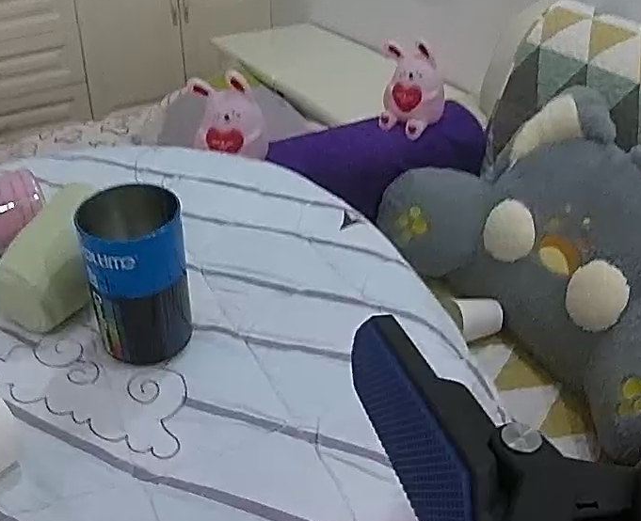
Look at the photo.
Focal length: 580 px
What is the distance between pixel (384,62) and pixel (320,48), measured point to point?
1) 227 mm 2) 471 mm
1

What distance is there between pixel (40,386) and pixel (512,324)?
1) 427 mm 2) 689 mm
2

Depth comparison between pixel (403,411) and pixel (320,48): which is farther?
1) pixel (320,48) 2) pixel (403,411)
1

